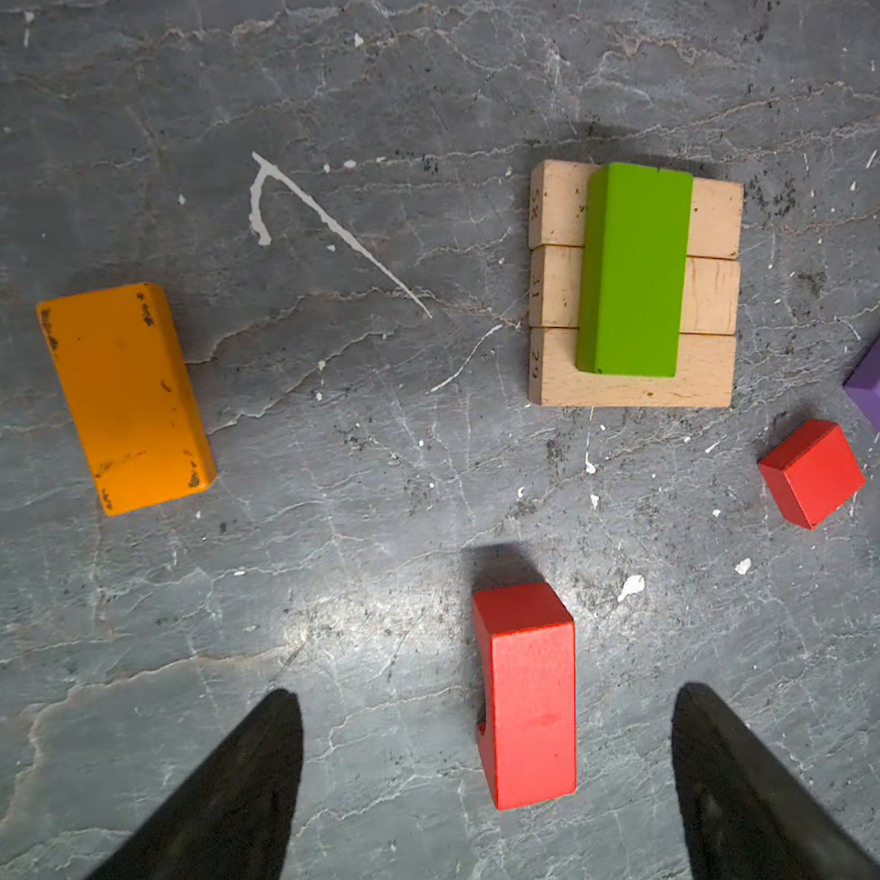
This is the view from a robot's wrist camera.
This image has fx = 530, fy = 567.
Prompt: If the gripper drifted off the tan block at [709, 294] and ended up over the orange-red block at [524, 625], which way did it drift, left or right? Answer in JSON.
Response: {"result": "left"}

Prompt: If I poke the right side of the tan block at [709, 294], as seen in the image, does it move closer to the orange-red block at [524, 625]? Answer in JSON.
Response: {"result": "yes"}

Prompt: Would you need to add to the green block at [641, 198]'s x-coordinate to reach the centre's x? Answer in JSON.
Response: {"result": "no"}

